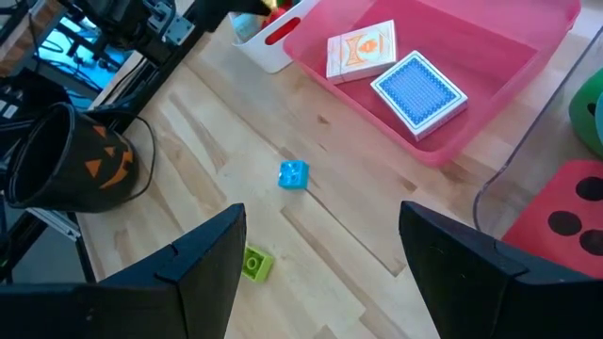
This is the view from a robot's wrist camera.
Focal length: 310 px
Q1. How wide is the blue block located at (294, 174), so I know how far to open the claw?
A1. Somewhere near 3.7 centimetres.

